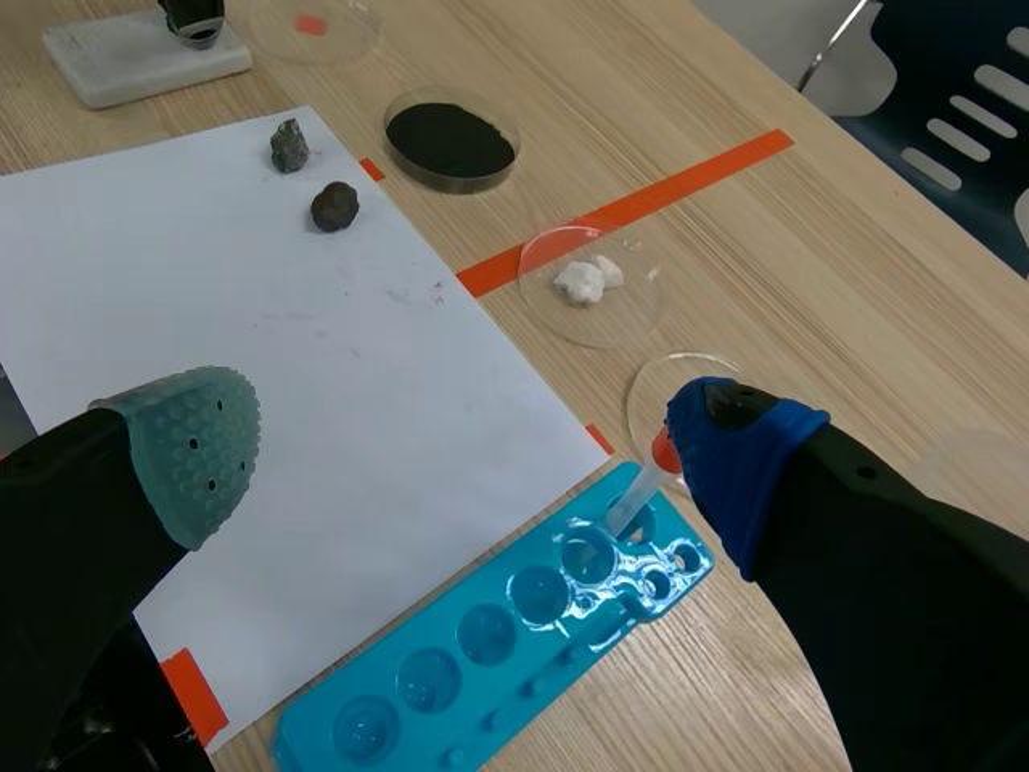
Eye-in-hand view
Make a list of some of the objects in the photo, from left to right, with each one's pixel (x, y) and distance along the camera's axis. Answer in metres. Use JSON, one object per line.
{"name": "white rectangular block", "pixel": [116, 60], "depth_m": 0.368}
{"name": "gray rock", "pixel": [288, 145], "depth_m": 0.358}
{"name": "dark brown rock", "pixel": [335, 208], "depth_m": 0.346}
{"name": "white paper sheet", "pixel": [404, 436], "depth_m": 0.306}
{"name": "dish of black powder", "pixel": [441, 139], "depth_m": 0.409}
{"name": "clear petri dish", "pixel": [449, 174], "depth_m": 0.396}
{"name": "white chunk", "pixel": [582, 282], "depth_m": 0.363}
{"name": "white chunk", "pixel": [613, 277], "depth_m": 0.376}
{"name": "clear petri dish", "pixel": [626, 314], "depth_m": 0.375}
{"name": "clear petri dish", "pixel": [658, 381], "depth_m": 0.357}
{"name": "black chair", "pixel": [939, 52], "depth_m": 0.935}

